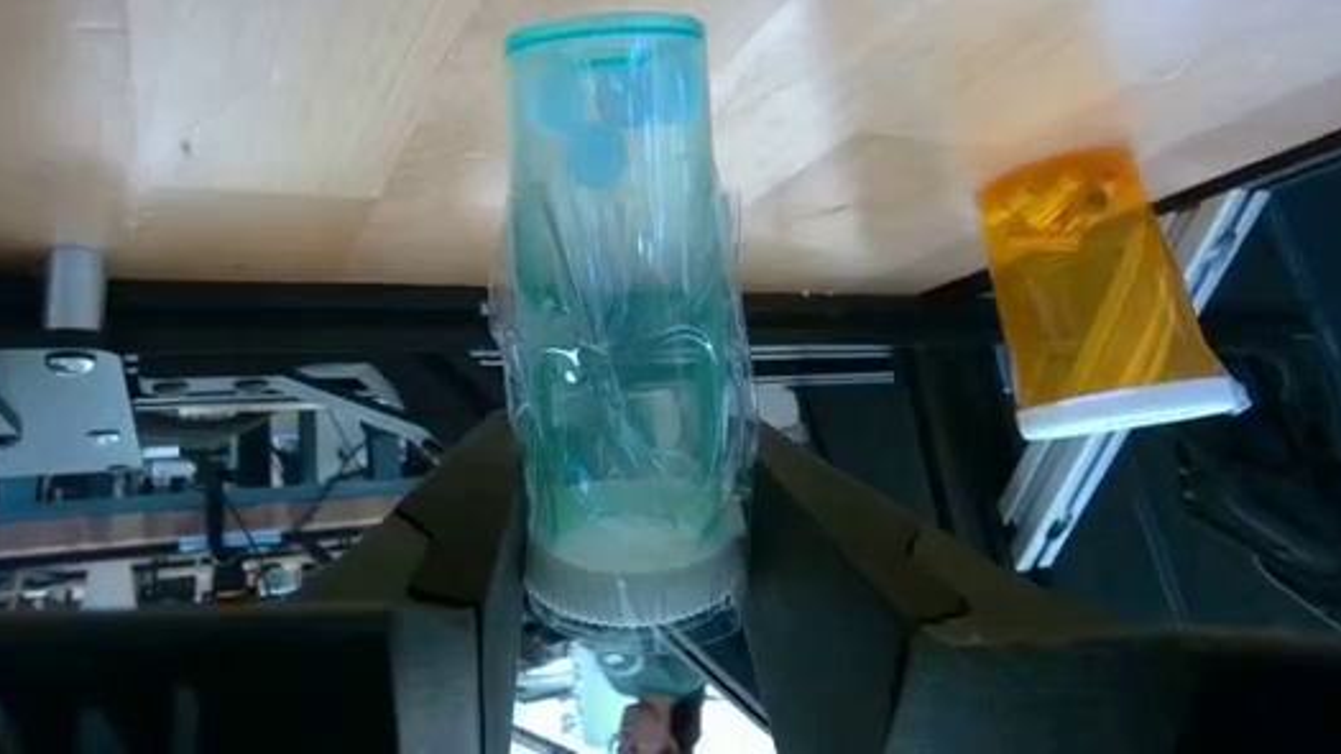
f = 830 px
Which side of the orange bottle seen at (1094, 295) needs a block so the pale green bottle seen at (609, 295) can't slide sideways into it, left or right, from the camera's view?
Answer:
left
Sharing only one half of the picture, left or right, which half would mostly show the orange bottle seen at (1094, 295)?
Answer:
right
